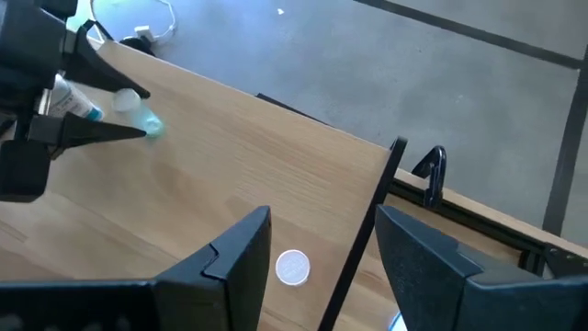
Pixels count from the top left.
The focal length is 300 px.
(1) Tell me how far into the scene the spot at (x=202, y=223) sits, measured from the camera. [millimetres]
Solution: Maybe 305 mm.
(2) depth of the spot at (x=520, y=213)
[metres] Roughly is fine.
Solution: Maybe 1.30 m.
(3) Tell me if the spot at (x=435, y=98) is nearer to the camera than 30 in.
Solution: no
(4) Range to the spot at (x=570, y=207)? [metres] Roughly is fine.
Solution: The depth is 1.30 m.
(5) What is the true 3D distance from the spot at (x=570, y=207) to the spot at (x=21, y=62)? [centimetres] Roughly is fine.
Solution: Roughly 178 cm.
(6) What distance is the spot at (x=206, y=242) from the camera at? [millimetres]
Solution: 298 mm, roughly.
